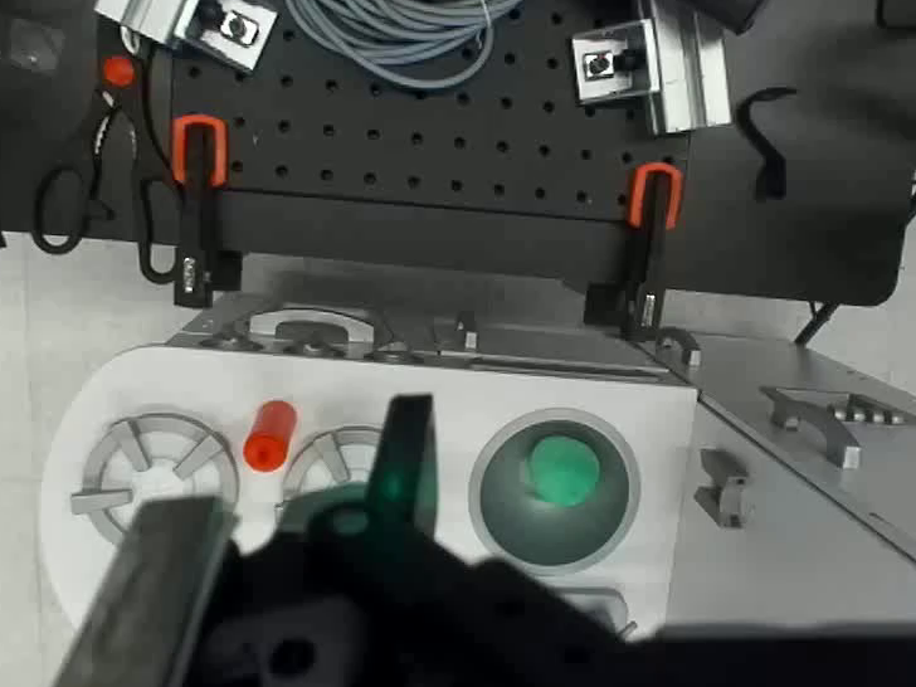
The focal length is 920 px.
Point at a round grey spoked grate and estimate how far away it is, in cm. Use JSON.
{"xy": [157, 458], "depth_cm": 79.8}
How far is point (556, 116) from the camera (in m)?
0.547
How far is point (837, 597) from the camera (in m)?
0.566
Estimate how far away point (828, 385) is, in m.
0.893
